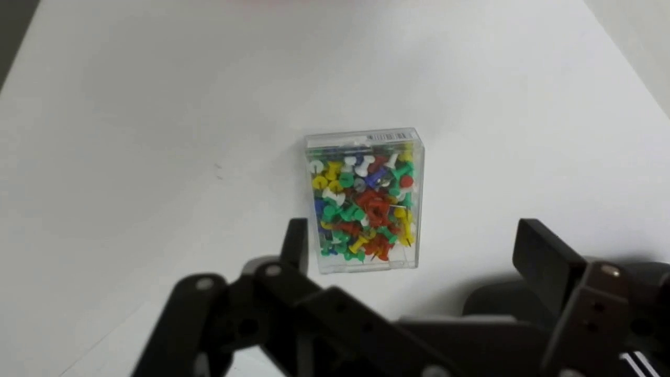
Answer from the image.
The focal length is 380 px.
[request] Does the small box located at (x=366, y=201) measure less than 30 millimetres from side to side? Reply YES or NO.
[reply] NO
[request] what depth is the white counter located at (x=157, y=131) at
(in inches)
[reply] 8.9 inches
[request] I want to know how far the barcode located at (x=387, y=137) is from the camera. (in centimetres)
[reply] 22.2 centimetres
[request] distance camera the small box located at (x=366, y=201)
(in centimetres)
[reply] 23.1 centimetres
